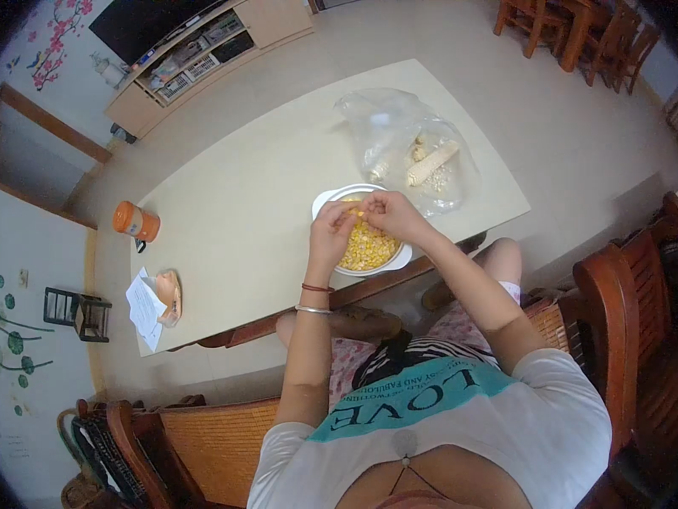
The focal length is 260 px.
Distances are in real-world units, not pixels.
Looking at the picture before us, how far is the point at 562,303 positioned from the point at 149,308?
1.258 meters

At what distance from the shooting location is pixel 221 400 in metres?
1.072

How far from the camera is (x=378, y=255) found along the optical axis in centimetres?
47.3

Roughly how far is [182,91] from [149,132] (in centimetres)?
47.8

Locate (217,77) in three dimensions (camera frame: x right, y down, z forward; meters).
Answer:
(-1.007, -1.492, 1.630)

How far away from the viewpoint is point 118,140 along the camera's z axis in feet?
5.477

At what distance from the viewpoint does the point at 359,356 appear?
57.3 centimetres

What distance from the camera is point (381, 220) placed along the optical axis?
395mm

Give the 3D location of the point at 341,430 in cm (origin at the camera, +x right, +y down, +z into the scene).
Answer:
(0.3, 19.9, 24.6)

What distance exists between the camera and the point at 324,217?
414 millimetres

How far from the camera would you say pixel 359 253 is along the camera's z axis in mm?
478

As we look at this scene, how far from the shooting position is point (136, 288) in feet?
2.251

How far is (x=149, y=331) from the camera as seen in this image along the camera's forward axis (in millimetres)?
653

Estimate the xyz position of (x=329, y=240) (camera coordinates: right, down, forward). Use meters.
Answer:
(-0.015, -0.023, 0.407)
